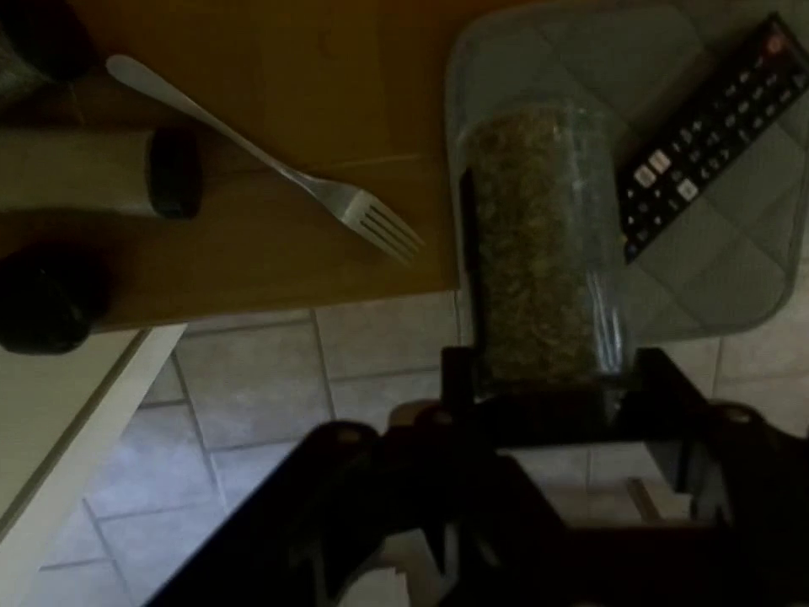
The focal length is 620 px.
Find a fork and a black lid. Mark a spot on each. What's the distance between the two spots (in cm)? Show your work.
Fork: at (350, 203), depth: about 33.4 cm
Black lid: at (44, 287), depth: about 30.5 cm
Gap across the image: about 15.4 cm
Depth gap = 33.4 - 30.5 = 2.9 cm
Distance = sqrt(gap across the image^2 + depth gap^2) = sqrt(15.4^2 + 2.9^2) = 15.7 cm
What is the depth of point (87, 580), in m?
1.550
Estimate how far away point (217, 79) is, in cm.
30.9
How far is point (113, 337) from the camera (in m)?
0.521
